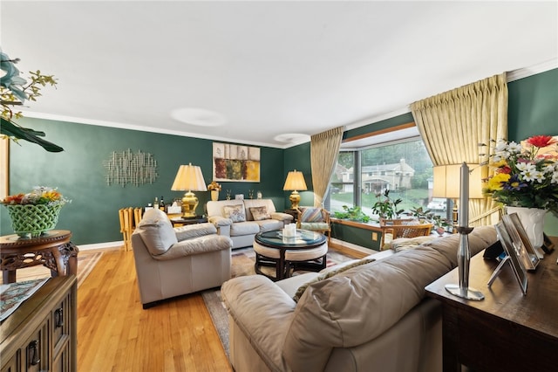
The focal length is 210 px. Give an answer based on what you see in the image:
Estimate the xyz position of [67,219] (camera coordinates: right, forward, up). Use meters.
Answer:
(-3.72, 3.72, -0.59)

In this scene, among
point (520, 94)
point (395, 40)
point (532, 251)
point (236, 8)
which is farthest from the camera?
point (520, 94)

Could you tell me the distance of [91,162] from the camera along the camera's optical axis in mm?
3859

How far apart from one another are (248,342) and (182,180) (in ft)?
8.83

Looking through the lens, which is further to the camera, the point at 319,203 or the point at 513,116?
the point at 319,203

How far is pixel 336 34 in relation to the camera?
1.66m

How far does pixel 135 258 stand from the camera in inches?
77.9

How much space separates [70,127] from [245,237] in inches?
143

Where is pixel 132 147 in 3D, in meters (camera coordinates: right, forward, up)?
(-2.88, 4.18, 0.77)

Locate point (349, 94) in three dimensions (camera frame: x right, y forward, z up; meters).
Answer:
(0.91, 2.74, 1.18)

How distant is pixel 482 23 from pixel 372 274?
6.69 ft

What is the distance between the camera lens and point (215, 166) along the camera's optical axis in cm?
504

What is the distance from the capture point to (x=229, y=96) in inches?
110

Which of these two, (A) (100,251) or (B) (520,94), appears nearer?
(B) (520,94)

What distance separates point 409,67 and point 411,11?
792 millimetres

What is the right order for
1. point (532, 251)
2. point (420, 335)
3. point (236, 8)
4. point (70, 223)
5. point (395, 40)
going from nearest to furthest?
point (420, 335) < point (532, 251) < point (236, 8) < point (395, 40) < point (70, 223)

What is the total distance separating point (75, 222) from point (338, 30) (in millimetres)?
4967

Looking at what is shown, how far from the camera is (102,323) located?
6.00 feet

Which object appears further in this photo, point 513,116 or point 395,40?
point 513,116

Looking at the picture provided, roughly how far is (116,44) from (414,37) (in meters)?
2.47

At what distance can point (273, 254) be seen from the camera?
96.8 inches

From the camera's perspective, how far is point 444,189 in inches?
83.4

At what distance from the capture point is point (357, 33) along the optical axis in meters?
1.65
